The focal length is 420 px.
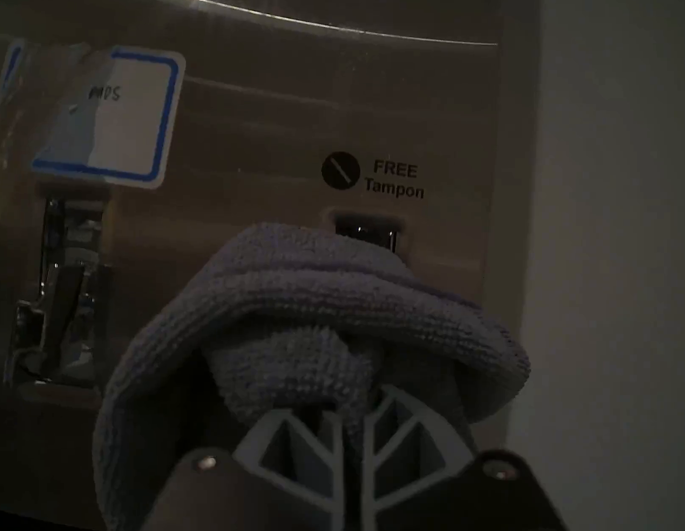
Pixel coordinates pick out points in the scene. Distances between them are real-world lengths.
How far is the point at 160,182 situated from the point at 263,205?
0.043m

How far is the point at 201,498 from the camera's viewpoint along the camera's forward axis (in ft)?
0.223

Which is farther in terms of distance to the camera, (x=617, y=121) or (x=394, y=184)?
(x=617, y=121)

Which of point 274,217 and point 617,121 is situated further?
point 617,121

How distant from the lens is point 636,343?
254 mm

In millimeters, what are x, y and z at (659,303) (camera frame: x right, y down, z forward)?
(218, 26, 256)

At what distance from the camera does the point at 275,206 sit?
0.172 m

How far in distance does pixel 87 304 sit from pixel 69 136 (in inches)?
2.80

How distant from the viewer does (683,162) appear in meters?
0.258

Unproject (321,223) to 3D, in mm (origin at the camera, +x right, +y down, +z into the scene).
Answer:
(-9, -18, 174)

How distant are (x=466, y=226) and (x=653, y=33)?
24.0 cm

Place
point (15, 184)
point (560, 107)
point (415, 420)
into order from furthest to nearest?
1. point (560, 107)
2. point (15, 184)
3. point (415, 420)

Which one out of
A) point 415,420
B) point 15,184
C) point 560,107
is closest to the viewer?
point 415,420

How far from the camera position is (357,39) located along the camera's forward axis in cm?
17.5

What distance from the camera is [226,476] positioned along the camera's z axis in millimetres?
74

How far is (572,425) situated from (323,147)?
0.765 ft

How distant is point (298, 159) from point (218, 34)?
64 millimetres

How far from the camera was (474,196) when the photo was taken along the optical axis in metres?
0.181

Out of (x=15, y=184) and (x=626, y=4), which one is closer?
(x=15, y=184)

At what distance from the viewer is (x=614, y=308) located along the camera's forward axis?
0.827 ft

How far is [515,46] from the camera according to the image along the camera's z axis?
9.54 inches

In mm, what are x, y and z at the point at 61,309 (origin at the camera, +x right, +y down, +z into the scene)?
(-118, 18, 164)

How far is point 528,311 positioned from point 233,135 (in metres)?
0.195
